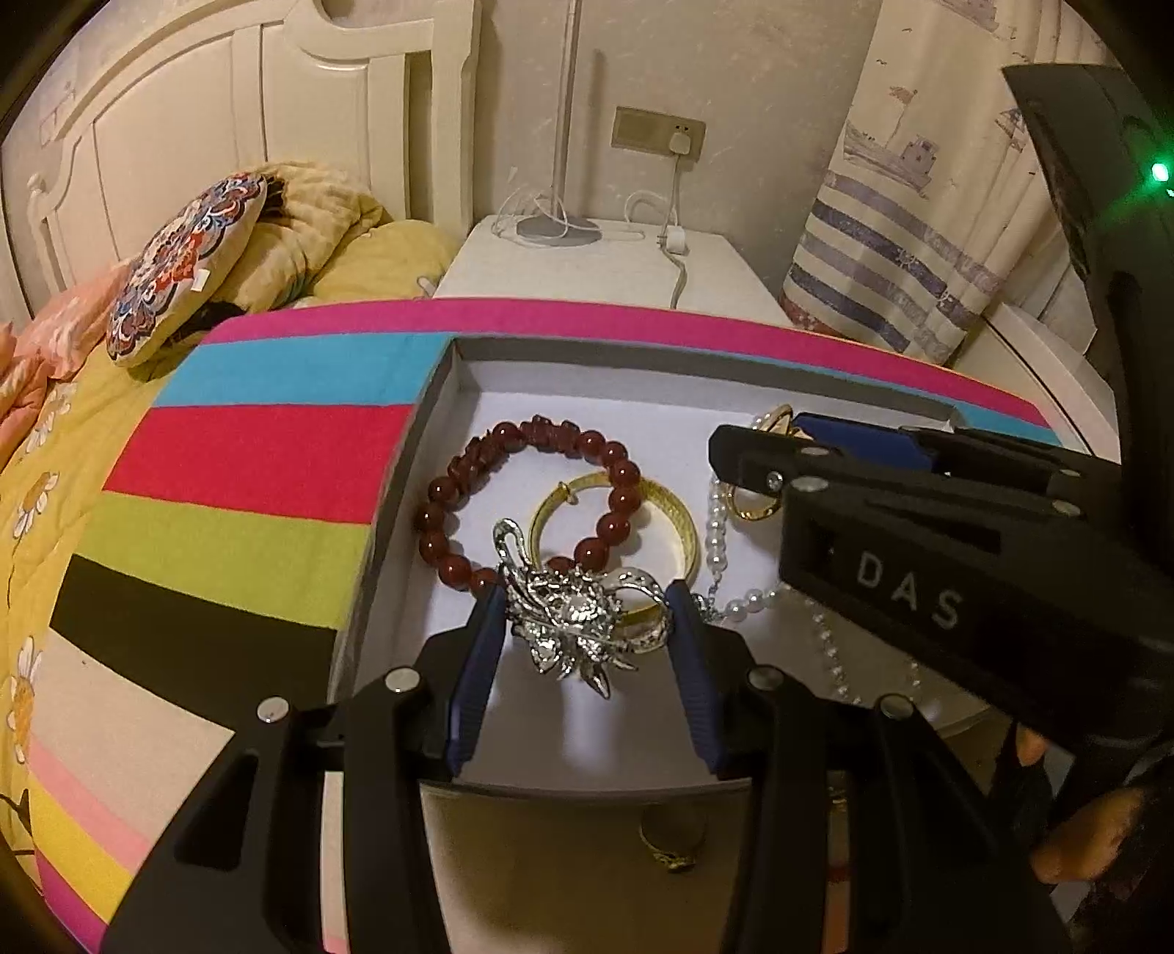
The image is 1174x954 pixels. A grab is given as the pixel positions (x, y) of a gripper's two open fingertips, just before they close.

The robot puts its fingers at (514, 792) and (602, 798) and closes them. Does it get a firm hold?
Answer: No

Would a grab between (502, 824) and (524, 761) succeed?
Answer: Yes

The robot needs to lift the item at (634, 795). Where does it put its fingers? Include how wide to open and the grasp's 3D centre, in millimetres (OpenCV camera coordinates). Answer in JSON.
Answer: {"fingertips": [[600, 839], [601, 753]], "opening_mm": 26, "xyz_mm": [4, 85, 102]}

